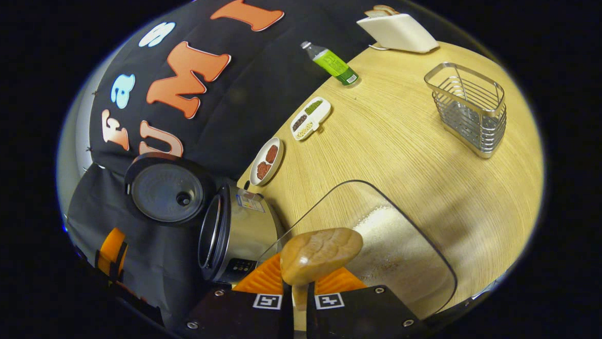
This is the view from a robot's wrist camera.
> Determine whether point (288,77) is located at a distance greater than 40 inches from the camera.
no
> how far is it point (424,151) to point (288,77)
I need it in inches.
about 23.0 inches
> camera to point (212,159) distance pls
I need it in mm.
about 770 millimeters
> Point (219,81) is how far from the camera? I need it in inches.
about 19.9 inches
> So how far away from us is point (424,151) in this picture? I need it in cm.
about 19.5 centimeters
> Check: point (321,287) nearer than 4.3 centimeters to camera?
no
